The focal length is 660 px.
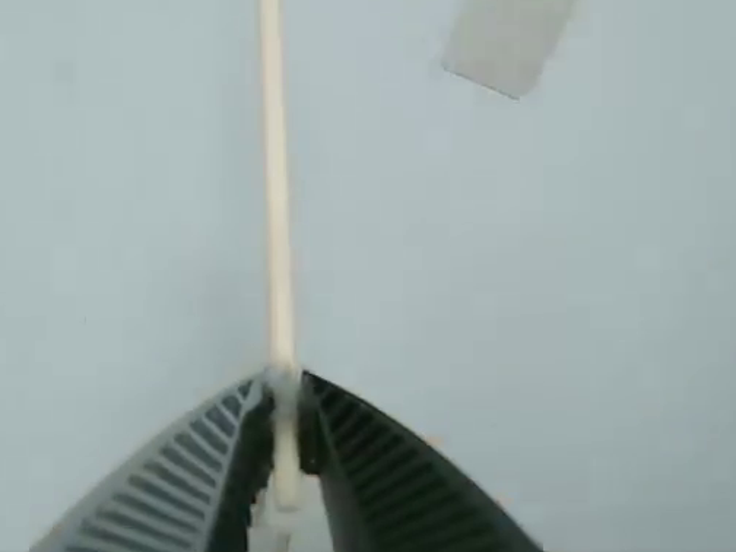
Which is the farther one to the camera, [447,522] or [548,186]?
[548,186]

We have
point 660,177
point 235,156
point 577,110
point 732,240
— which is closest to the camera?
point 235,156

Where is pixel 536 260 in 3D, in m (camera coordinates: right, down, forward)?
(0.100, -0.009, 0.399)

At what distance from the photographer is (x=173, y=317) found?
1.154 ft

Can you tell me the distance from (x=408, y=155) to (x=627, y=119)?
123 millimetres

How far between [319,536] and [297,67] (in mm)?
306

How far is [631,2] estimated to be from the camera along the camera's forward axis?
330 mm

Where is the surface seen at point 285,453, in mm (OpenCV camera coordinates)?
(-16, 34, 126)

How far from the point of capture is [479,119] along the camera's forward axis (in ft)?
1.12

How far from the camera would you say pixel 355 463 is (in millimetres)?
103

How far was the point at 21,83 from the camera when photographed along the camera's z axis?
0.28m

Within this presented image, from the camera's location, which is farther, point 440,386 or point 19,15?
point 440,386

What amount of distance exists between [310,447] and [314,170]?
9.02 inches

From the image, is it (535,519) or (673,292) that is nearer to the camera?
(673,292)

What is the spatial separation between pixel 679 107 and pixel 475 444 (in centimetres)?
24.7

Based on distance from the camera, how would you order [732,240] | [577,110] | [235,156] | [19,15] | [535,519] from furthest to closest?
[535,519]
[732,240]
[577,110]
[235,156]
[19,15]

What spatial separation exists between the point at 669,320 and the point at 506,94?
0.708 ft

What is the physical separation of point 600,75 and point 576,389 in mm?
217

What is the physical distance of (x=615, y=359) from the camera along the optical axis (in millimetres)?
461

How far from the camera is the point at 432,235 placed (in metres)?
0.37

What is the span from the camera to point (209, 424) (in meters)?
0.11

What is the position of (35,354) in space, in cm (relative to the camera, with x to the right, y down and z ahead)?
(-17.4, 4.1, 33.8)

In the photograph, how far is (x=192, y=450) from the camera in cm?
10.1
